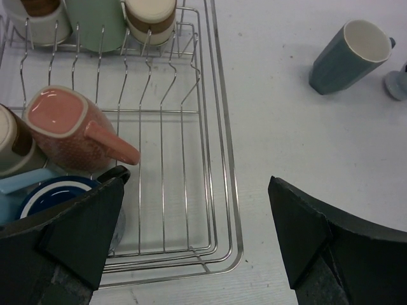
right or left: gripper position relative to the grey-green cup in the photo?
Left

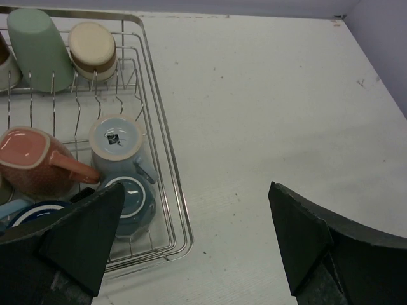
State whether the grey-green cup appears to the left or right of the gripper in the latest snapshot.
Left

